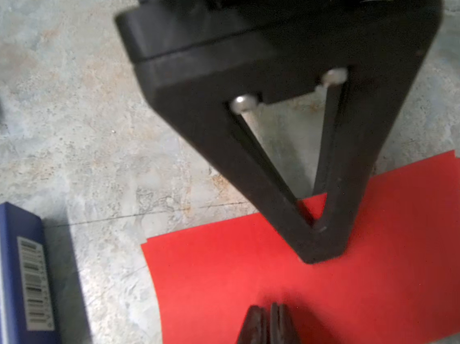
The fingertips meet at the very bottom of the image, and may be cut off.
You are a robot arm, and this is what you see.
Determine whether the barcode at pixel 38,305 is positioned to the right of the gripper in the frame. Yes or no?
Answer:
No.
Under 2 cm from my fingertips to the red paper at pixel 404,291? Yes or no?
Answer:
No.
